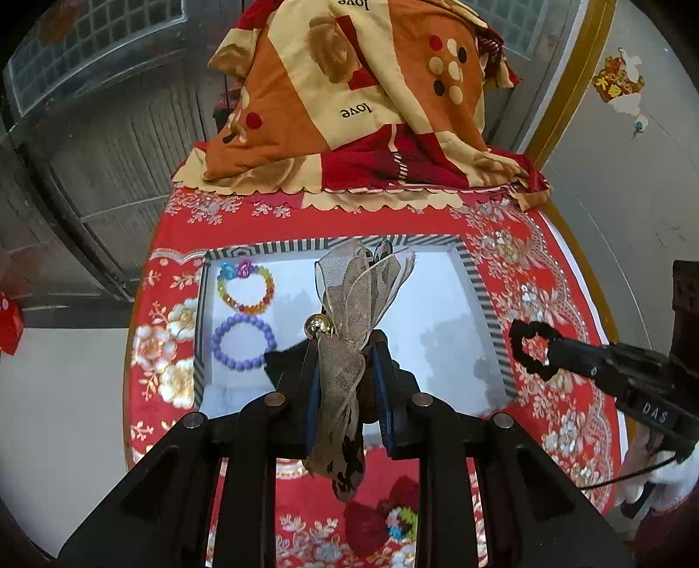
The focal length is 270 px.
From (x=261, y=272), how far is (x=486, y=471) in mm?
304

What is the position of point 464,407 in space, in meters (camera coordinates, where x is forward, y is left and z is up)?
(0.262, -0.134, -0.138)

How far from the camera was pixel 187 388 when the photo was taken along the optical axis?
24.1 centimetres

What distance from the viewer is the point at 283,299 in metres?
0.305

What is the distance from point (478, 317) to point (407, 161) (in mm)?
297

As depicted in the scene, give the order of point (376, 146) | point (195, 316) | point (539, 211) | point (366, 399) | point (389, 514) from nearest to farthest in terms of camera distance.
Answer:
point (366, 399), point (389, 514), point (195, 316), point (376, 146), point (539, 211)

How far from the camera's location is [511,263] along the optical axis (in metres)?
0.383

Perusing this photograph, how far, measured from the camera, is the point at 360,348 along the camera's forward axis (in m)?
0.115

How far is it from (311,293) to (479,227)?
307 mm

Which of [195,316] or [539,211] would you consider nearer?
[195,316]

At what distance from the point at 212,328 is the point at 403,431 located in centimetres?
26.7

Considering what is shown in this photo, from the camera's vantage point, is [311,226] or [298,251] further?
[311,226]

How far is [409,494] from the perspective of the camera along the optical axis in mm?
210

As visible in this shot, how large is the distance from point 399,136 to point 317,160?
0.169 m

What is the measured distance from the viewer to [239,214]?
14.53 inches

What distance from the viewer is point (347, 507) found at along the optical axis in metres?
0.201

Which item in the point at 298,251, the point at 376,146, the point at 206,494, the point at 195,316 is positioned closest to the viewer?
the point at 206,494

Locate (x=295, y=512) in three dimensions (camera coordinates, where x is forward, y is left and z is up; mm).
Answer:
(192, 50, -225)

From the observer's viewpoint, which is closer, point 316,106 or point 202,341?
point 202,341

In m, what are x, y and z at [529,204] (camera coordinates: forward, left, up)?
(0.454, -0.387, 0.171)

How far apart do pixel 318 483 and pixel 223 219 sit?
362 mm

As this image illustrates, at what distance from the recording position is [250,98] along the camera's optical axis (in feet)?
1.137

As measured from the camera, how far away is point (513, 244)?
405 mm
